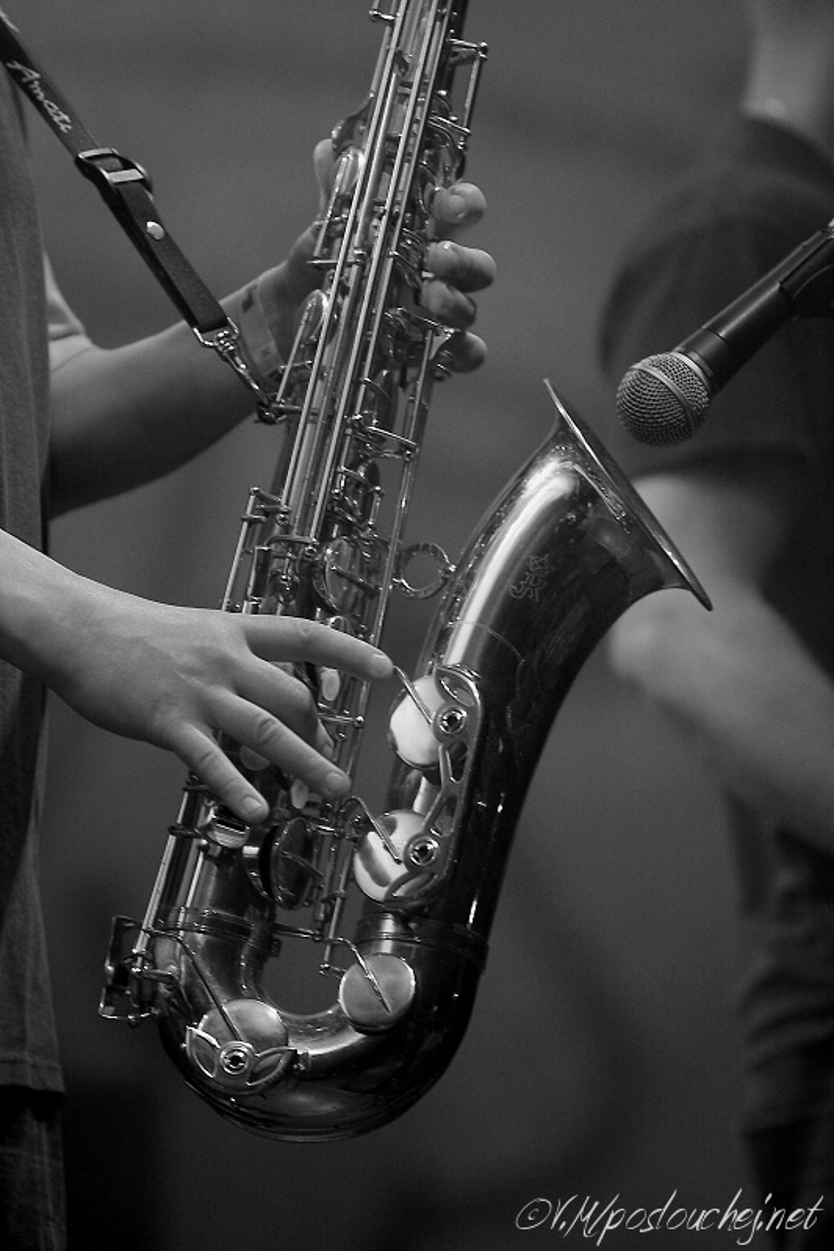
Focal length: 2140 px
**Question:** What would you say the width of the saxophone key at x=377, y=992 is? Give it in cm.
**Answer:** It measures about 4.5 cm.

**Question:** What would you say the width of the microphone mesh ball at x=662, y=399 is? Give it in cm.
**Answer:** It measures about 4.6 cm.

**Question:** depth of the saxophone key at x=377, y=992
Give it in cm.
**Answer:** It's 116.4 cm away.

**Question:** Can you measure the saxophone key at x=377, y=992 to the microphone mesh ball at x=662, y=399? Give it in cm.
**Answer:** 36.2 cm

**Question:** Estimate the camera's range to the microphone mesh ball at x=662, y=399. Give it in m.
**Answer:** Around 1.037 m.

